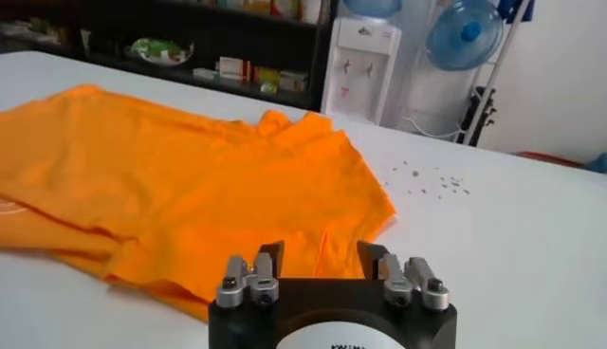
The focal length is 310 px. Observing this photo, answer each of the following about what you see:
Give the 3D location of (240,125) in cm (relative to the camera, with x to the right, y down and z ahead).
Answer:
(-10.4, -7.7, 48.2)

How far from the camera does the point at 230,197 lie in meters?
0.345

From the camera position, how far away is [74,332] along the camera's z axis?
0.668 ft

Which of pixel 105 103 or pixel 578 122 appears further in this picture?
pixel 578 122

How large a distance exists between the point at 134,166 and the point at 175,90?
286 mm

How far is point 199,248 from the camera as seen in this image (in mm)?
276

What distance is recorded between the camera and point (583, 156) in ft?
5.705

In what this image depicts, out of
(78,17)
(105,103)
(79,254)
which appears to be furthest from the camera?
(78,17)

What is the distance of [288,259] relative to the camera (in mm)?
280

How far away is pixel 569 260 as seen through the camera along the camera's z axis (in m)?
0.326

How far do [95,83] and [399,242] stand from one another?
0.612 metres

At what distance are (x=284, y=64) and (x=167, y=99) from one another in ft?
4.527

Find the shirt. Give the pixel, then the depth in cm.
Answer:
[180,191], 34.1 cm

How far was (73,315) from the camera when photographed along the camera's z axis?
0.213m

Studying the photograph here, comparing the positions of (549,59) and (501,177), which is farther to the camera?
(549,59)

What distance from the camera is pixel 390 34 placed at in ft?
4.321

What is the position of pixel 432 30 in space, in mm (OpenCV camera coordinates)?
(542, -623, 1329)

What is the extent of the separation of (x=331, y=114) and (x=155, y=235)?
1371 mm
